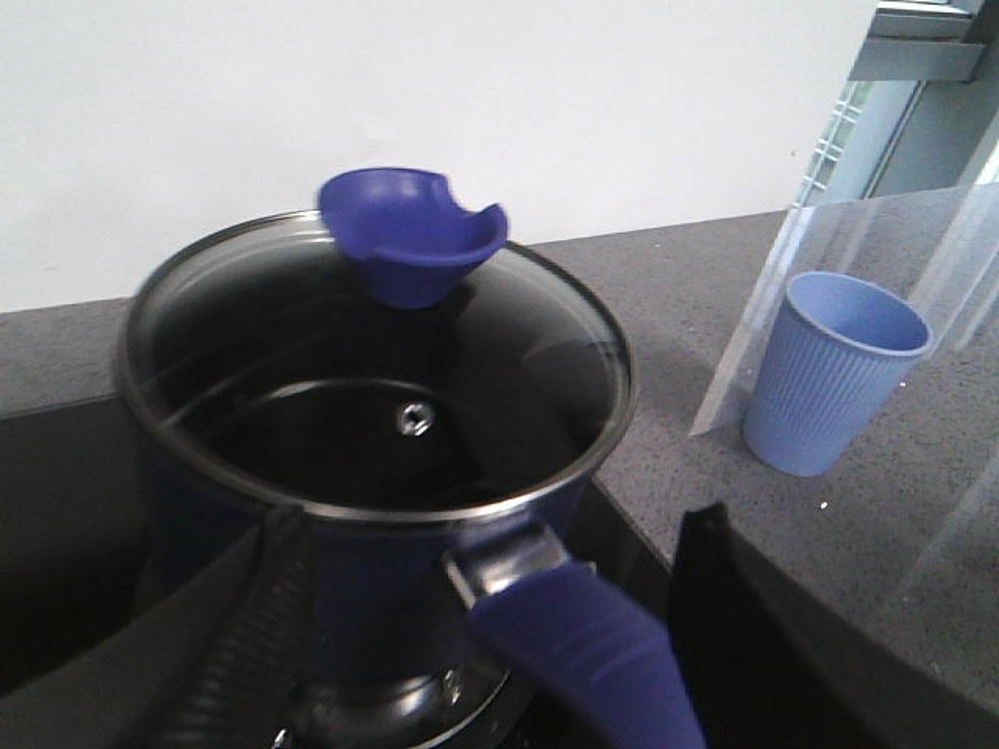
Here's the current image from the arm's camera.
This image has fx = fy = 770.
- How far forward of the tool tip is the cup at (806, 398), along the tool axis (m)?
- 0.295 m.
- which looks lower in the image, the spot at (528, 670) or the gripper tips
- The spot at (528, 670).
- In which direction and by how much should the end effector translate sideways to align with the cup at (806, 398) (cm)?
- Right 17.6 cm.
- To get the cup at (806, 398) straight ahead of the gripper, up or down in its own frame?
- Down.
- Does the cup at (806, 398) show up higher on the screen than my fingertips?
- Yes.
